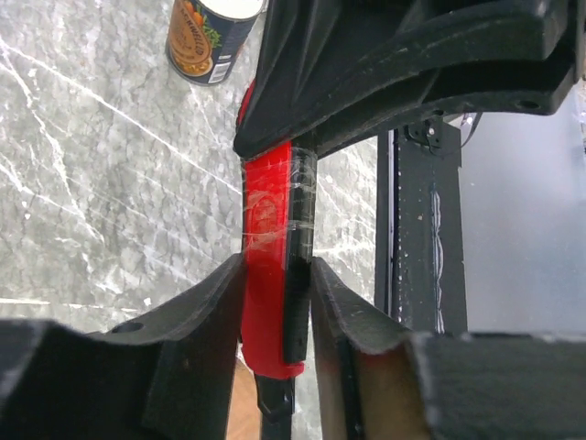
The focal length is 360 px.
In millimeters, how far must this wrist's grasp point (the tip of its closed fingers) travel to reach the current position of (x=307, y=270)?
13

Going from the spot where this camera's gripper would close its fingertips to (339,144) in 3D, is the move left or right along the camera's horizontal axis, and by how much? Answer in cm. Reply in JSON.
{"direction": "right", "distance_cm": 2.7}

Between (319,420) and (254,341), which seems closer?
(254,341)

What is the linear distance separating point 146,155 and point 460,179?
17.40 inches

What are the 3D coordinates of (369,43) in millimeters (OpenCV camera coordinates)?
(27, -62, 124)

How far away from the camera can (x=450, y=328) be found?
470 millimetres

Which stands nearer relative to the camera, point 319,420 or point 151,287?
point 151,287

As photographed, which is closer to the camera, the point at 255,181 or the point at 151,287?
the point at 255,181

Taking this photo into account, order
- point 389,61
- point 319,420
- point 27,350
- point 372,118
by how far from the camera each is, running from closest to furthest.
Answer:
point 27,350, point 389,61, point 372,118, point 319,420

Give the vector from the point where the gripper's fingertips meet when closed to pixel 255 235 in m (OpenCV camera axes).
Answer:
(-0.010, -0.012, 0.005)

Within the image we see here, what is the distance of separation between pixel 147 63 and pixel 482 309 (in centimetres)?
52.9

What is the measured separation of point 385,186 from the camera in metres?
0.486

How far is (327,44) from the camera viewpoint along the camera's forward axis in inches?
5.33

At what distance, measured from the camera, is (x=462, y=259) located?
0.505m

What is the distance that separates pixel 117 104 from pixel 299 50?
271 mm

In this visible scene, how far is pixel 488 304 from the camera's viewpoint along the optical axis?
0.514m

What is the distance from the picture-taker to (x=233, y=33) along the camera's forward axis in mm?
315

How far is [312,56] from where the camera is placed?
13.7cm

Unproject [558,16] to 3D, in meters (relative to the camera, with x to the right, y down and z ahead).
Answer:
(0.065, -0.050, 0.086)

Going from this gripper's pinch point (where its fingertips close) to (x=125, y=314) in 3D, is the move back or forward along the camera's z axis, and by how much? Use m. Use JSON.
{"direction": "forward", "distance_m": 0.164}

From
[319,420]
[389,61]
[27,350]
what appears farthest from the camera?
[319,420]

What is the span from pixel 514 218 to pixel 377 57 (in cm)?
58.4

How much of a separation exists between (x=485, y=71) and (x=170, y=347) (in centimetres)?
13.0

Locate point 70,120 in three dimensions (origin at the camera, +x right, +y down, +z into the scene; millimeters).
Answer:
(-202, -93, 325)

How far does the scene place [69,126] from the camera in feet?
1.062

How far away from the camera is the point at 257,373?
0.485 ft

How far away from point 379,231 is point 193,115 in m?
0.264
